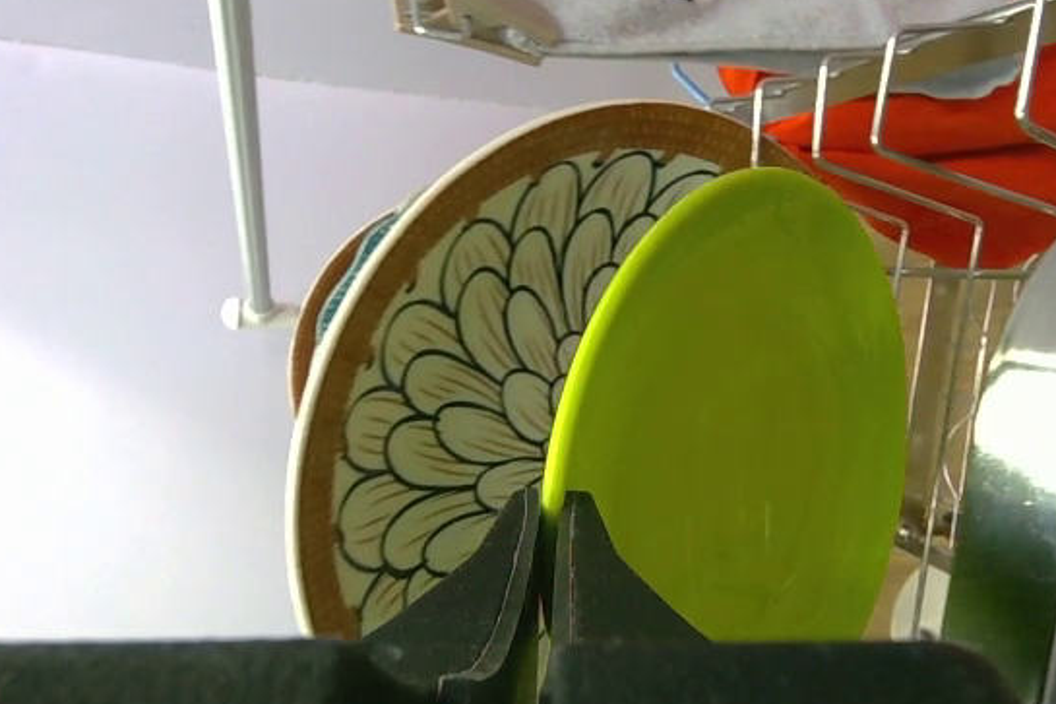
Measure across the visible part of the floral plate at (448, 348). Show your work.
Real size ≈ 14.3 cm
Edge pixels: (297, 607), (627, 103)
Size in the image = √((627 - 297)² + (607 - 103)²) = 602 px
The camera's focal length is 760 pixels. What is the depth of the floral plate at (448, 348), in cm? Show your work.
Distance = focal length · real size / size in the image = 760 · 14.3 / 602 = 18.1 cm
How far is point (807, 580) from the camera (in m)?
0.216
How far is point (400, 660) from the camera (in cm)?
7.2
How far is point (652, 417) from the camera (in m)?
0.173
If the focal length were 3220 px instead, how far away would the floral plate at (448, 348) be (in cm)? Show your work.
Distance = focal length · real size / size in the image = 3220 · 14.3 / 602 = 76.5 cm
